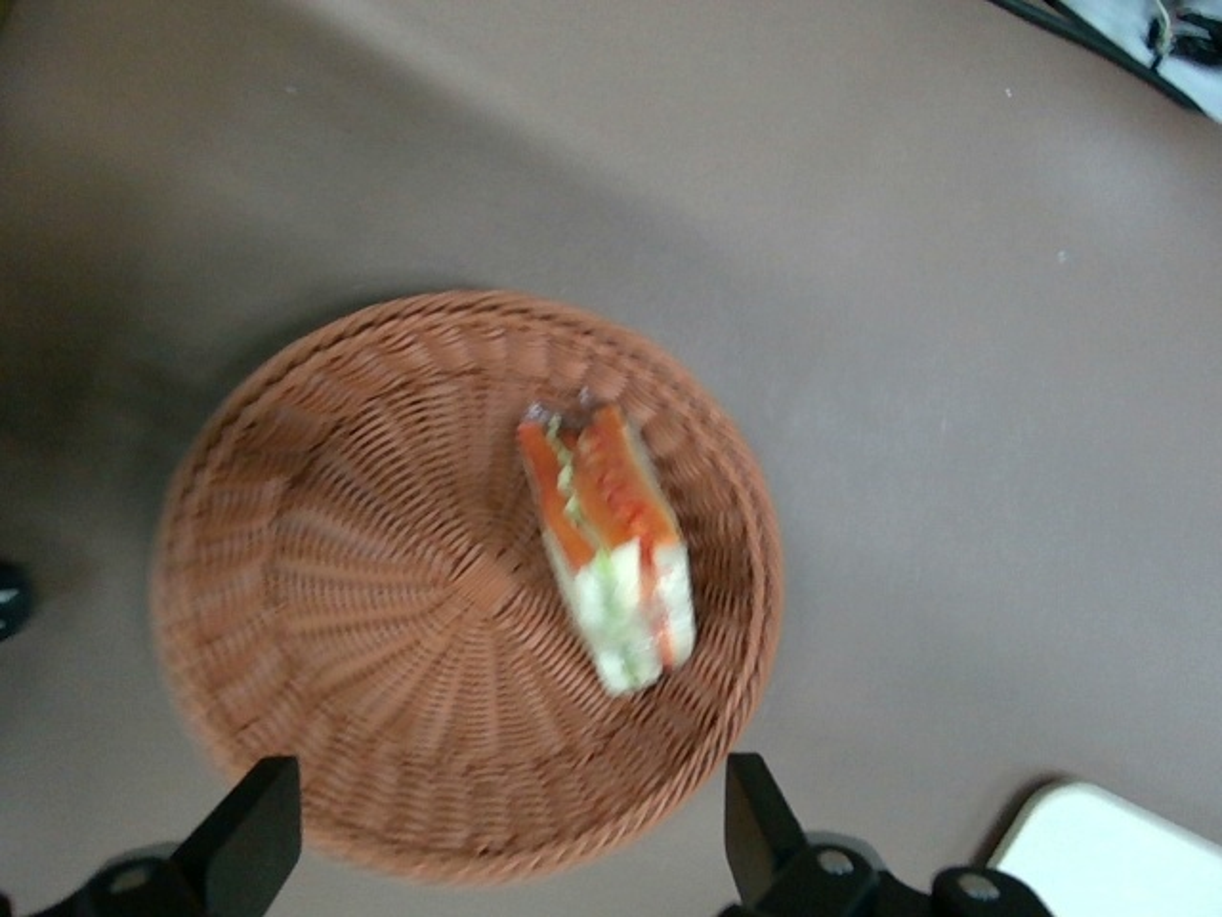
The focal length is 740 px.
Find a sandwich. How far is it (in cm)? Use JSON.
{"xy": [606, 547], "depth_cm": 27.1}
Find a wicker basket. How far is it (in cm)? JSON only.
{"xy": [342, 631], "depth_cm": 37.6}
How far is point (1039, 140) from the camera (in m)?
0.398
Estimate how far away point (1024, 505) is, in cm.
43.3
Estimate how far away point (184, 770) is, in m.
0.397
